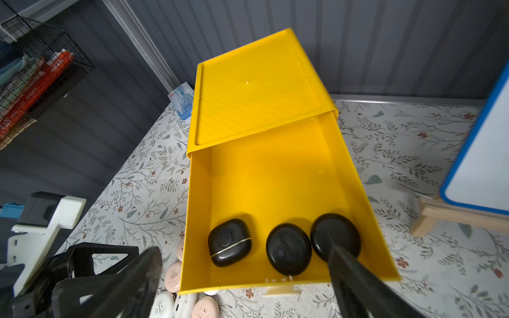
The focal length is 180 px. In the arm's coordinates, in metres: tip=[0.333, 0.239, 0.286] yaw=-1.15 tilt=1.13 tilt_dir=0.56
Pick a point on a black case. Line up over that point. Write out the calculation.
Black case: at (230, 243)
Spot straight below the gripper: (281, 279)
Offset right in the image ≈ -0.052 m
Offset up in the image ≈ 0.032 m
Image right, in the arm's axes = (cos(yaw), sin(yaw)) = (cos(-1.15), sin(-1.15)) = (0.408, -0.913)
Image up, in the arm's axes = (-sin(yaw), cos(yaw)) = (0.913, 0.408)
Move = offset right * image right + offset up * image up = -0.052 * (0.408, -0.913) + 0.032 * (0.913, 0.408) = (0.008, 0.061) m
Target = tip + move = (0.333, 0.239) + (0.008, 0.061) = (0.341, 0.300) m
Distance to move = sqrt(0.008^2 + 0.061^2) = 0.062 m
Already lined up (within 0.02 m)? 0.062 >= 0.02, so no
